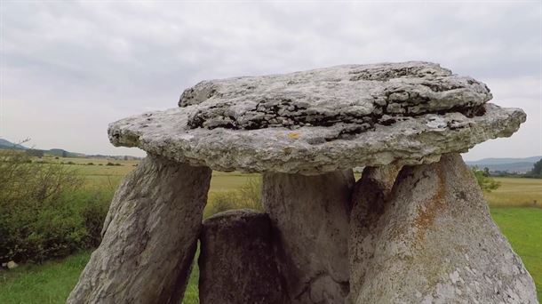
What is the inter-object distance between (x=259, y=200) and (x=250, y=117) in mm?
11659

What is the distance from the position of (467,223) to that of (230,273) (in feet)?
10.5

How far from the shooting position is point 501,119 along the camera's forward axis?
13.8 feet

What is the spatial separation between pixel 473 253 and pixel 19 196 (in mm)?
14429

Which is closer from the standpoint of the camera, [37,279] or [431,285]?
[431,285]

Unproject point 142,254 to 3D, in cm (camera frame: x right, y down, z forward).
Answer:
(-147, 117, 521)

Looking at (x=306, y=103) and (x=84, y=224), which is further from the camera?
(x=84, y=224)

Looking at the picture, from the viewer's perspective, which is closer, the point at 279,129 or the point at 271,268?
the point at 279,129

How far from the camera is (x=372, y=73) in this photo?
16.2 feet

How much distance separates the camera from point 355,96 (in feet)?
13.0

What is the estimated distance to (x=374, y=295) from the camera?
414 centimetres

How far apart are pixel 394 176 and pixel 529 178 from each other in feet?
176

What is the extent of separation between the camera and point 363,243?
514 centimetres

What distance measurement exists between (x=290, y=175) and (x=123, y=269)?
2529 mm

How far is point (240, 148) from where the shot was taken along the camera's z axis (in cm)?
356

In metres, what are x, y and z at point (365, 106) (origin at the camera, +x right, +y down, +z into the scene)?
(0.78, -0.38, 3.74)

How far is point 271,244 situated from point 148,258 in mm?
1883

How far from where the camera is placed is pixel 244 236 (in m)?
6.34

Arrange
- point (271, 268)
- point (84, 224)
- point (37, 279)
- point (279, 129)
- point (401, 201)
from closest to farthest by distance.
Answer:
point (279, 129) → point (401, 201) → point (271, 268) → point (37, 279) → point (84, 224)

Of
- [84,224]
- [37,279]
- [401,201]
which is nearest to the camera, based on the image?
[401,201]

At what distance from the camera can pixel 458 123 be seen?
3.81 meters

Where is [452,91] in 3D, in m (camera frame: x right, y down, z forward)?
(1.56, -0.52, 3.93)

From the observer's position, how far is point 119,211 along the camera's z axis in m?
5.41
